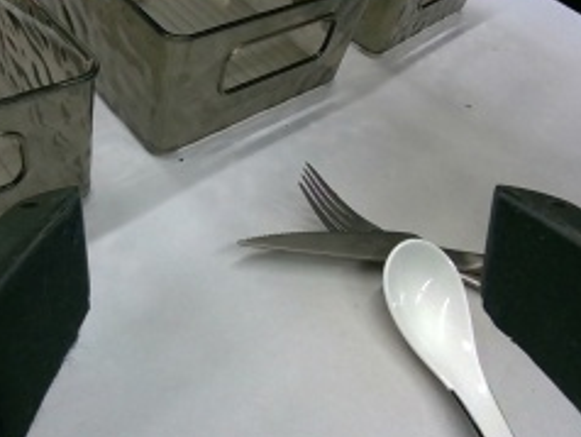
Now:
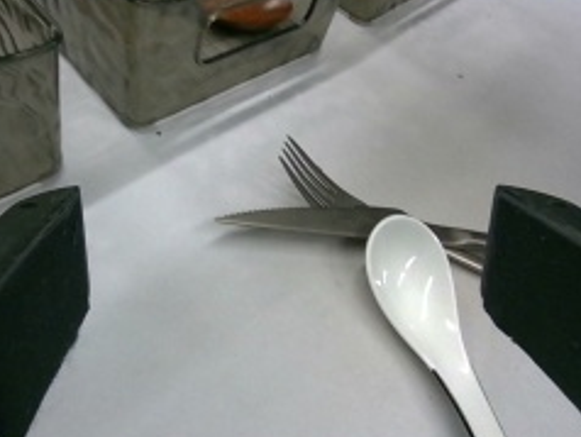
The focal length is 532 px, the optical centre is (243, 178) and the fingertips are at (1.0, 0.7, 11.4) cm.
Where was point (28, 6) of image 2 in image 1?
[66, 40]
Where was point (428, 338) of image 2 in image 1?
[445, 358]
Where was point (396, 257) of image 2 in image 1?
[413, 279]
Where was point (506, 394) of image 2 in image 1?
[524, 415]
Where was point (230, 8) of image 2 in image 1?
[251, 42]
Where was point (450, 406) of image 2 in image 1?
[469, 425]
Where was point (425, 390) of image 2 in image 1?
[443, 410]
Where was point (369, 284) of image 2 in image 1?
[387, 306]
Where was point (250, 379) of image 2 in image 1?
[272, 397]
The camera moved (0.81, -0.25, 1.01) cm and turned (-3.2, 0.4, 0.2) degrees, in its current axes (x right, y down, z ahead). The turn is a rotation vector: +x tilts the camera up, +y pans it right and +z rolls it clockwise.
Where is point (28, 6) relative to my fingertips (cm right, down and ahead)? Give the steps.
In image 1: (66, 40)
Lens distortion: small
Without the rotation = (66, 40) rotated by (3.2, -0.4, -0.2) degrees = (58, 8)
Shift in x = 58 − 28 = 30 px
Pixels from centre = 58 − 243 = -185 px
Depth = (focal length × move right − pixels from centre × move ahead) / shift = (532 × 0.81 − (-185) × 1.01) / 30 = (430.92 − (-186.85)) / 30 = 617.77 / 30 = 20.6 cm
Right of the camera = (x − centre x) × depth / focal length = (28 − 243) × 20.6 / 532 = -8.3 cm
Down from the camera = (y − centre y) × depth / focal length = (6 − 178) × 20.6 / 532 = -6.7 cm
Offset = (right, down, depth) − fingertips = (-8.3, -6.7, 20.6) − (1.0, 0.7, 11.4) = (-9.3, -7.4, 9.2) cm
Between the fingers? no
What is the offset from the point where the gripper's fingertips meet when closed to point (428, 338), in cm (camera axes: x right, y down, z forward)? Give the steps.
In image 1: (445, 358)
Lens distortion: small, but there's too little parallax to triangulate reliably
Estimated depth ≈ 22.6 cm
Right of the camera = (x − centre x) × depth / focal length = (428 − 243) × 22.6 / 532 = 7.9 cm
Down from the camera = (y − centre y) × depth / focal length = (338 − 178) × 22.6 / 532 = 6.8 cm
Offset = (right, down, depth) − fingertips = (7.9, 6.8, 22.6) − (1.0, 0.7, 11.4) = (6.9, 6.1, 11.2) cm
Between the fingers? no
